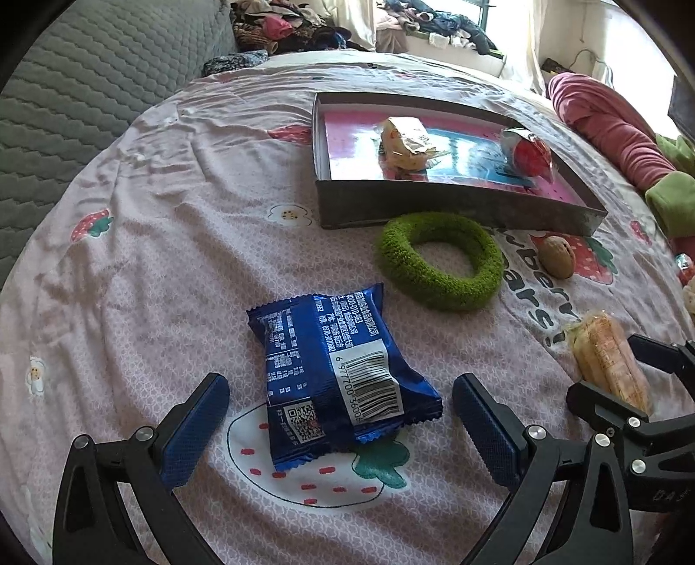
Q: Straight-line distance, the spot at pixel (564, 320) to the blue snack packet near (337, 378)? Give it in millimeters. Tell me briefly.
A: Just about 152 mm.
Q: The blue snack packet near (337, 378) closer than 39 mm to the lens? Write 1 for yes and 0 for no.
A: 0
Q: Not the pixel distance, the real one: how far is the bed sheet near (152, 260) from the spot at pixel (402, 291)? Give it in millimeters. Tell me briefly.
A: Straight line: 164 mm.
